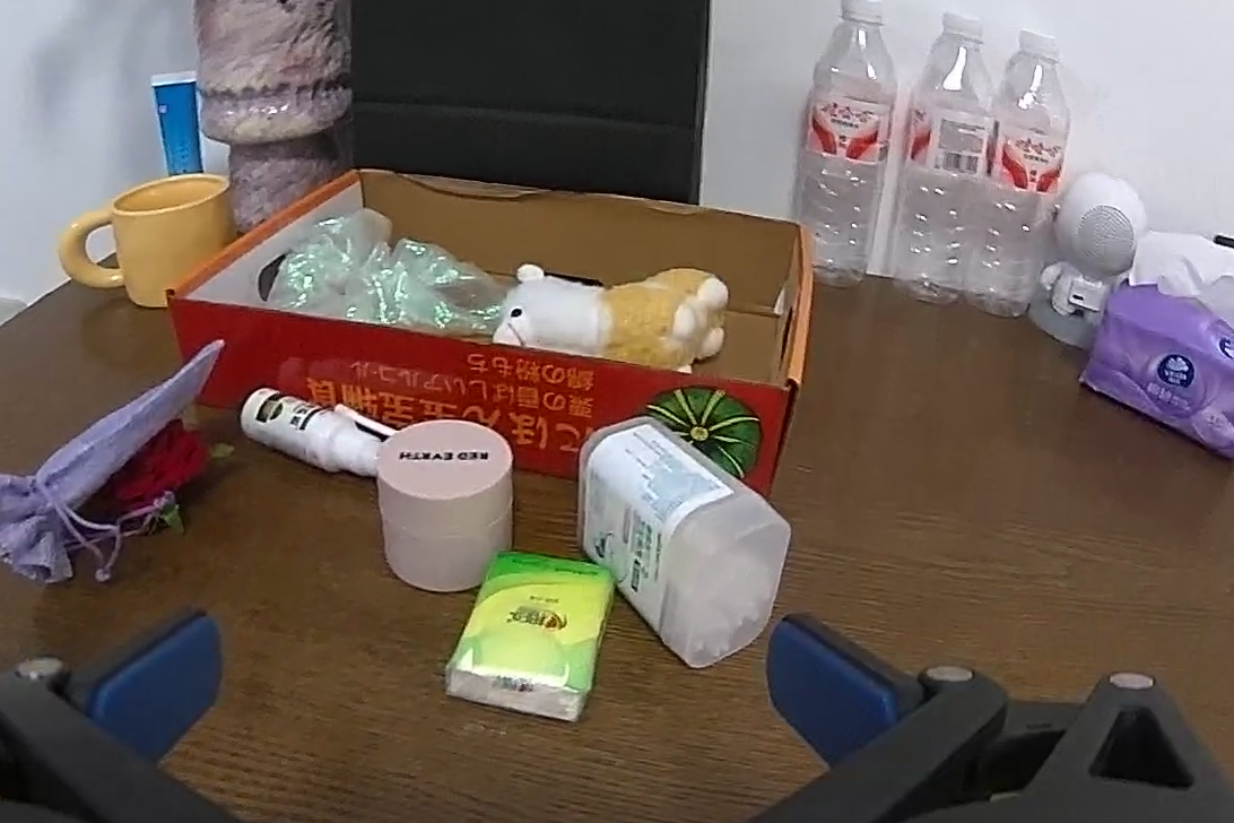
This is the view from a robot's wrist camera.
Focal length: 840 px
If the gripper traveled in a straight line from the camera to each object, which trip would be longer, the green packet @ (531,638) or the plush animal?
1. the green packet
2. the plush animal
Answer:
2
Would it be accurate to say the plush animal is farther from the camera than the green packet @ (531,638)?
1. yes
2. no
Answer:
1
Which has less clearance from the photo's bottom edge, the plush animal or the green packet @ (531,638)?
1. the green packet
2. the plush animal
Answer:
1
